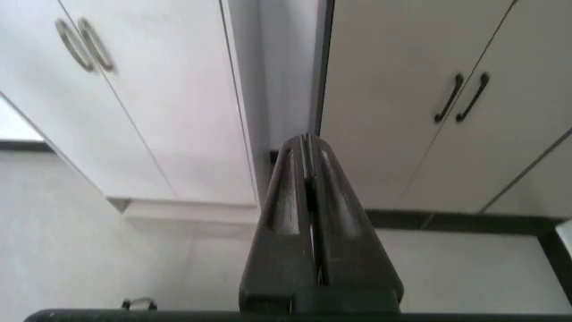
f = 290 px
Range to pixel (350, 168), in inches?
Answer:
34.8 inches.
